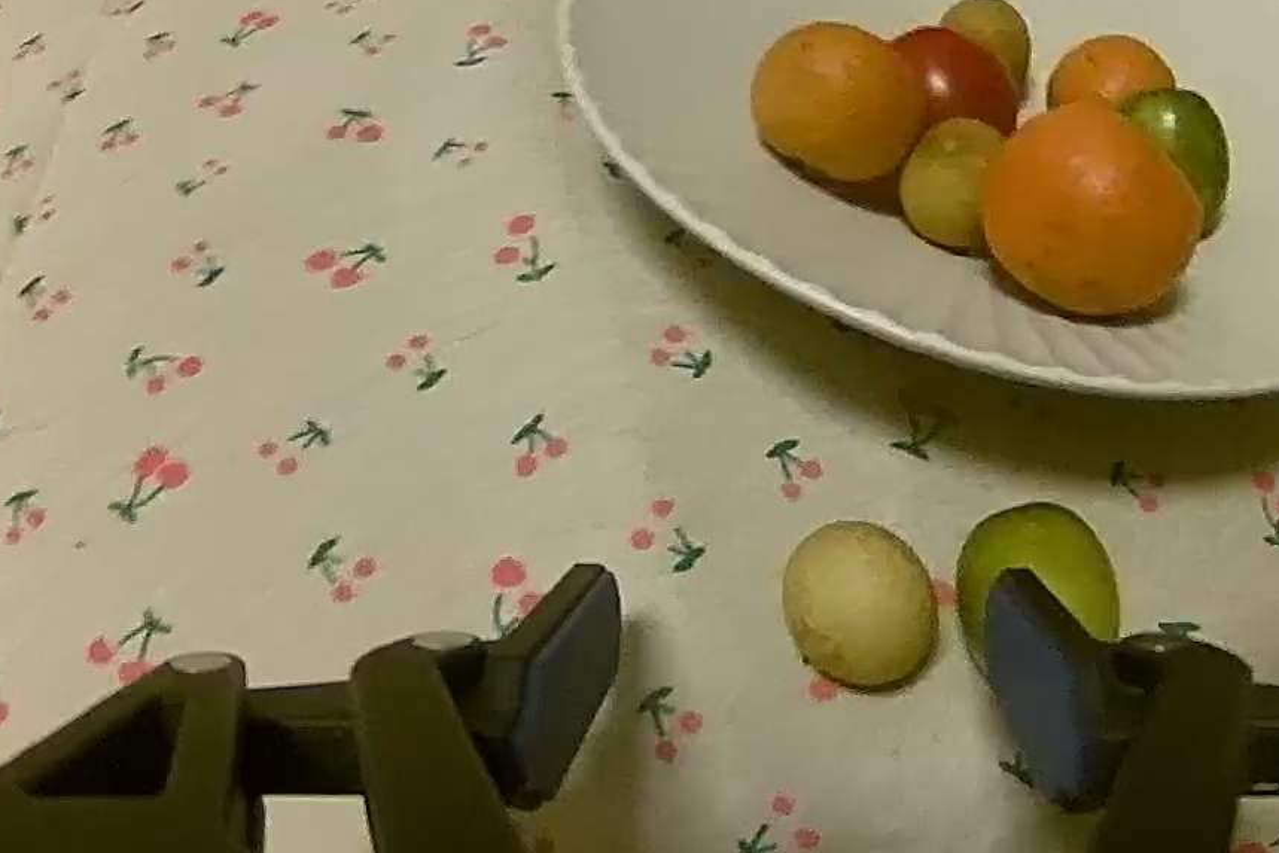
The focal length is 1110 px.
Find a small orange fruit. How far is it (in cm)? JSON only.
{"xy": [1090, 219], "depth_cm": 19.8}
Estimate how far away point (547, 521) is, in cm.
19.1
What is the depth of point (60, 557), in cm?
16.7
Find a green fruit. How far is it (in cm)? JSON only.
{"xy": [1190, 118], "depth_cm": 23.6}
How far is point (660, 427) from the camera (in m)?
0.205
